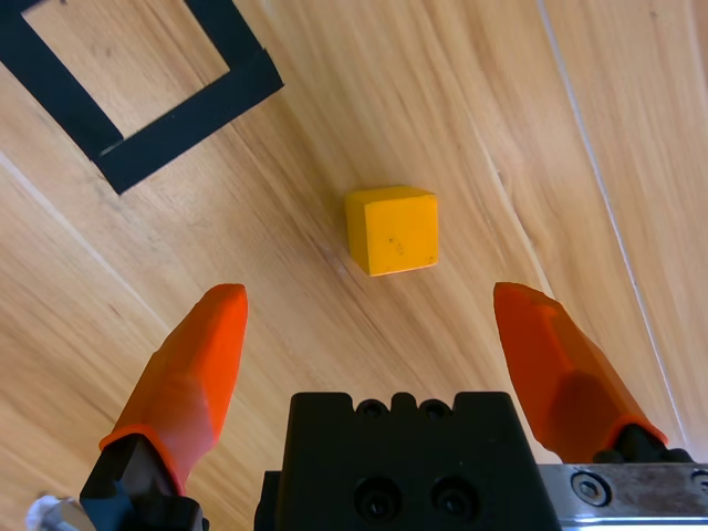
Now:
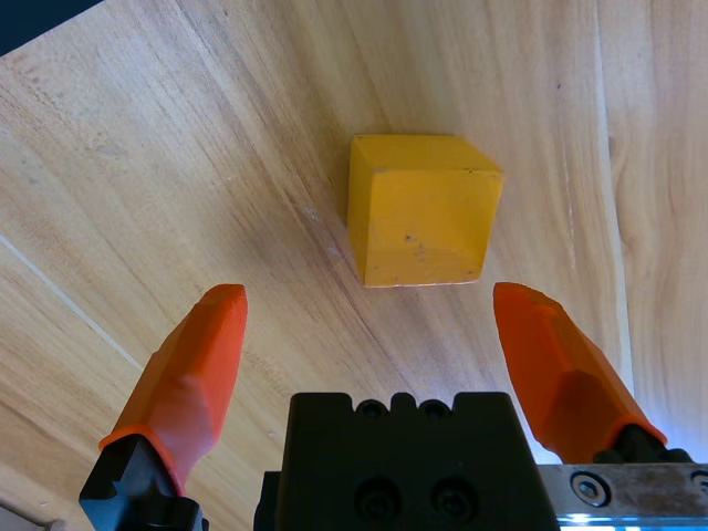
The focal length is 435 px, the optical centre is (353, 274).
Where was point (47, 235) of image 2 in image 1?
[159, 285]
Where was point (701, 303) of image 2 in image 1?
[599, 274]
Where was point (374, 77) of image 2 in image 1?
[352, 159]
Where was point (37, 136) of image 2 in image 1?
[158, 221]
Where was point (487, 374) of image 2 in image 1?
[466, 353]
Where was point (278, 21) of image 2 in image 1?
[294, 137]
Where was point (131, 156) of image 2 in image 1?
[213, 226]
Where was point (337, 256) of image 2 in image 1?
[346, 274]
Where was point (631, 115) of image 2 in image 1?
[506, 158]
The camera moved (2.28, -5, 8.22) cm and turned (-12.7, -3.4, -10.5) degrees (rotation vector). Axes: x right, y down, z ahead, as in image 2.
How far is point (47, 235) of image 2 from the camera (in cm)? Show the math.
Same point in image 1: (159, 285)
Lens distortion: small
With the camera's turn undone = (159, 285) rotated by (12.7, 3.4, 10.5) degrees = (194, 155)
Shift in x = 194 - 47 = 147 px
Pixels from centre = 194 - 353 = -159 px
Depth = (focal length * move right - pixels from centre * move ahead) / shift = (435 * 2.28 - (-159) * 8.22) / 147 = (991.8 - (-1306.98)) / 147 = 2298.78 / 147 = 15.6 cm
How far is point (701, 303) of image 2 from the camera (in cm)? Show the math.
Same point in image 1: (599, 274)
Lens distortion: small
With the camera's turn undone = (599, 274) rotated by (12.7, 3.4, 10.5) degrees = (643, 225)
Shift in y = 225 - 303 = -78 px
Pixels from centre = 225 - 274 = -49 px
Depth = (focal length * move down - pixels from centre * move ahead) / shift = (435 * (-5) - (-49) * 8.22) / (-78) = (-2175 - (-402.78)) / (-78) = -1772.22 / (-78) = 22.7 cm
